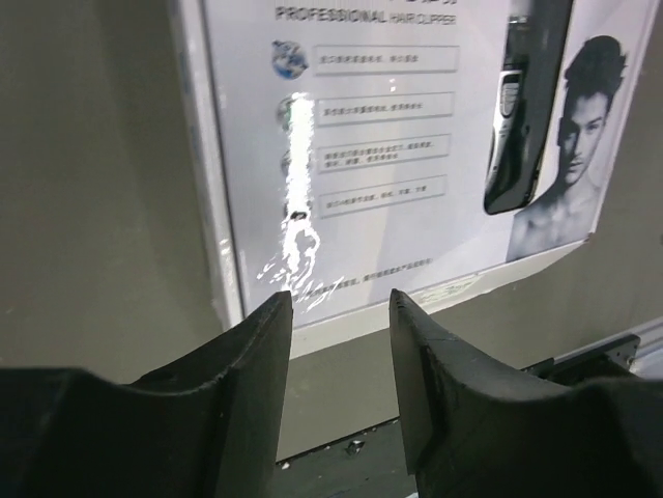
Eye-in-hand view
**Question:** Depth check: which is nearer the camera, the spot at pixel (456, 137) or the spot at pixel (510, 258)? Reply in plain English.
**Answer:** the spot at pixel (456, 137)

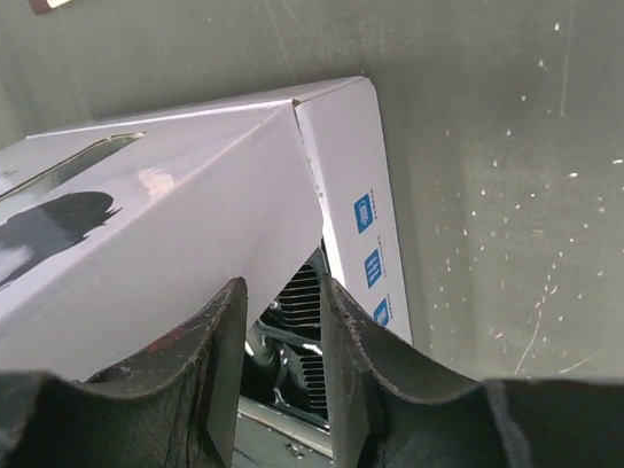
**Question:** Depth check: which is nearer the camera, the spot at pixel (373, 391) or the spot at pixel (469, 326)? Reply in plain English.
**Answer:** the spot at pixel (373, 391)

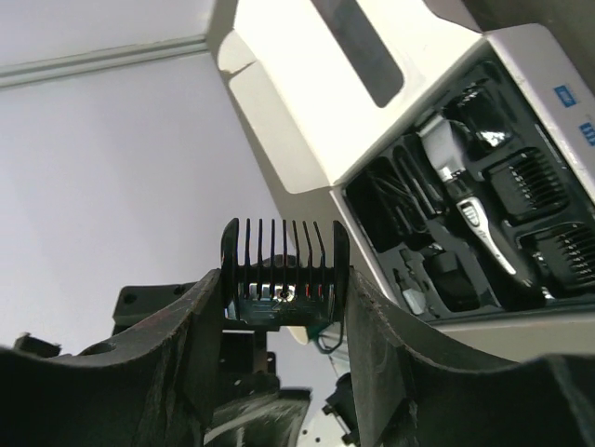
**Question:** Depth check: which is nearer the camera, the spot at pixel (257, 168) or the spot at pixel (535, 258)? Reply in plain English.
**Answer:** the spot at pixel (535, 258)

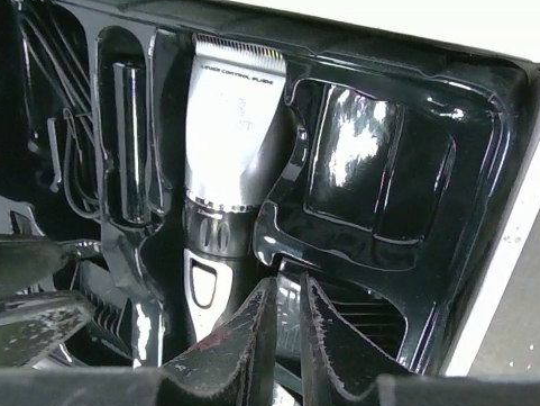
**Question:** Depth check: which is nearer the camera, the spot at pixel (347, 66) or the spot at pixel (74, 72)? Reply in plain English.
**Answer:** the spot at pixel (347, 66)

